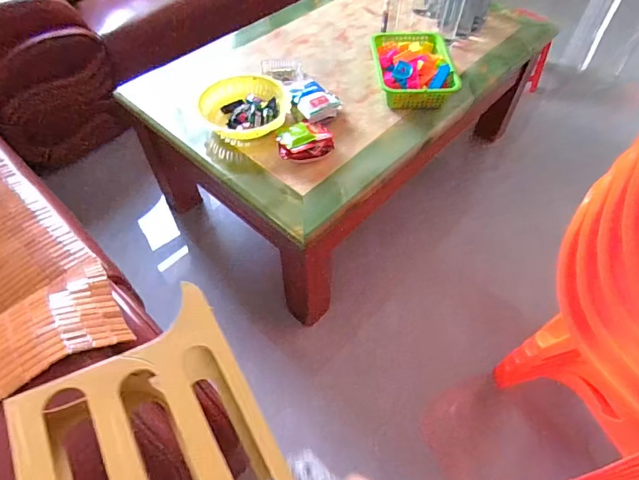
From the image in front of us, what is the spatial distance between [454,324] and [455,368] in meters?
0.14

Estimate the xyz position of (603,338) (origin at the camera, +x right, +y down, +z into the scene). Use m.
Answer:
(0.501, 0.173, 0.758)

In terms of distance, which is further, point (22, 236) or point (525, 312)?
point (525, 312)

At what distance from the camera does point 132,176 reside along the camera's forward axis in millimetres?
1951

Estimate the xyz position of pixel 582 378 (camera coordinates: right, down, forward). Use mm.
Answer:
(550, 289, 896)

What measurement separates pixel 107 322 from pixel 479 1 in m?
1.38

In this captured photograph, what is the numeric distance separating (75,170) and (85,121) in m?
0.21

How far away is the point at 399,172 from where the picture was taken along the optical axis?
1114 millimetres

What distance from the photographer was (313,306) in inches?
47.57

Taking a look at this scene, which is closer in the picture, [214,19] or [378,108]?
[378,108]

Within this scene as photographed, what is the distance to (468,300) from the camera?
54.54 inches

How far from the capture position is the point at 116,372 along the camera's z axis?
1.182 feet

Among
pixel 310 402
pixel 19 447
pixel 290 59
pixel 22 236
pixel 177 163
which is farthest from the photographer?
pixel 177 163

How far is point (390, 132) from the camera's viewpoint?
112.2 cm

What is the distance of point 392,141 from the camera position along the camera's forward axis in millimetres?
1099

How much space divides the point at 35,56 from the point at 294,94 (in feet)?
3.56

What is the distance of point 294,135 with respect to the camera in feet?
3.50

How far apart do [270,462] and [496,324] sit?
1.15m

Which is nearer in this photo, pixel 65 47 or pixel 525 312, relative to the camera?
pixel 525 312

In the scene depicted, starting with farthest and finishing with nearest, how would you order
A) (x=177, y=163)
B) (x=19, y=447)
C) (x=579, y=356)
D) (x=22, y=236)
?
(x=177, y=163) > (x=22, y=236) > (x=579, y=356) > (x=19, y=447)

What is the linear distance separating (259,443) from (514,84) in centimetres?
157.6

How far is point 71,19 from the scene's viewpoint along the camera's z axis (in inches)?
60.97

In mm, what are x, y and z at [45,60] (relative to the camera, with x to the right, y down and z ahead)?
(-999, -654, 1566)
